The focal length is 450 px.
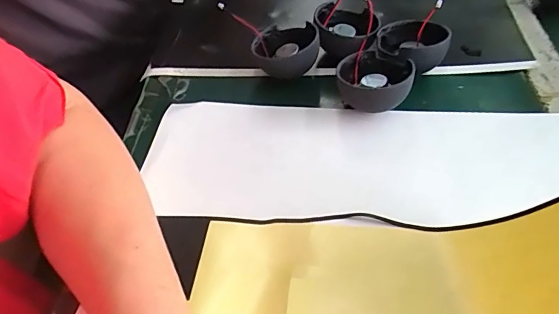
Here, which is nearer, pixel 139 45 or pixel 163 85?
pixel 163 85

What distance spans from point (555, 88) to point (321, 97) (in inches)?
8.04

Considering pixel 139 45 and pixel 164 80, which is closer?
pixel 164 80

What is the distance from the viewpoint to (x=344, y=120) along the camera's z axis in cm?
38.2

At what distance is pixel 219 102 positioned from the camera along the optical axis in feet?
1.314

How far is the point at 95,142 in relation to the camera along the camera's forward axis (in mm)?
301

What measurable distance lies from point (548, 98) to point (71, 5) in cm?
54.6

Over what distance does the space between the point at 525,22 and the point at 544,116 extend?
0.487ft

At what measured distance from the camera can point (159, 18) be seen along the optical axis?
636 millimetres

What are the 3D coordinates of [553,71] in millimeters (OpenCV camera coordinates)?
(248, -77, 413)

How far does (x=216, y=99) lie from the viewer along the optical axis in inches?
15.99

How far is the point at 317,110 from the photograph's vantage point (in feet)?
1.279

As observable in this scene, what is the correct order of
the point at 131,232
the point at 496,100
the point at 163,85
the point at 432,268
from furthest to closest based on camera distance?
the point at 163,85, the point at 496,100, the point at 432,268, the point at 131,232

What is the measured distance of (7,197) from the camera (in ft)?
0.877

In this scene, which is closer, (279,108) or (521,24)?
(279,108)

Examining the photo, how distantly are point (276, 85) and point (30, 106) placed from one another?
0.692 feet

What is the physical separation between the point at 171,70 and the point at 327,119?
166mm

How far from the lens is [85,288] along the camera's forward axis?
0.253 meters

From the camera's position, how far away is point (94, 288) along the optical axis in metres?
0.242

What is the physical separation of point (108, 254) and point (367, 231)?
6.39 inches

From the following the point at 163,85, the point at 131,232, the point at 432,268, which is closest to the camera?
the point at 131,232

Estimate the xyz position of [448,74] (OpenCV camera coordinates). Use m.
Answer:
(0.157, -0.077, 0.423)

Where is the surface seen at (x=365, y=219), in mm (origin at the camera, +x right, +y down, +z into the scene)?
(58, 42, 309)
